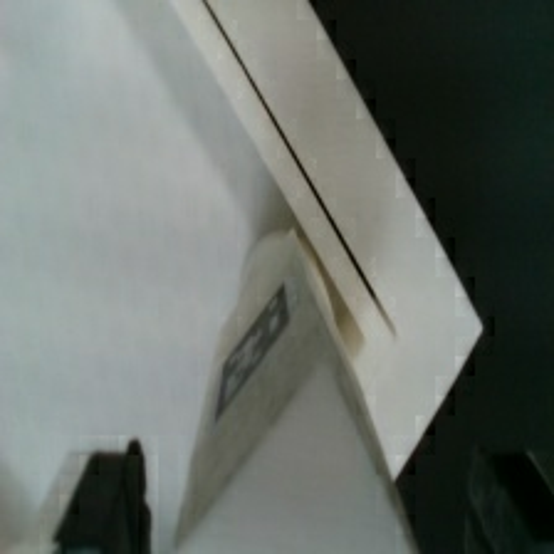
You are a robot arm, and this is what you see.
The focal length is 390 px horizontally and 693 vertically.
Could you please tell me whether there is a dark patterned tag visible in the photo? Yes, there is a dark patterned tag on the pale, tapered piece.
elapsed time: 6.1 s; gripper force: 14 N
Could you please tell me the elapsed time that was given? 6.1 s
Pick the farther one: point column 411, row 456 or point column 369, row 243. point column 411, row 456
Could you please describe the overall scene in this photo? A pale, tapered piece with a dark patterned tag on it sits against a flat, light-coloured piece that has a long dark groove near its edge. A plain whitish surface fills the left side and a very dark area fills the right. Dark shapes, probably the gripper's fingers, show at the lower left and lower right.
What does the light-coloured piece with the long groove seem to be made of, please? It seems to be made of smooth white plastic.
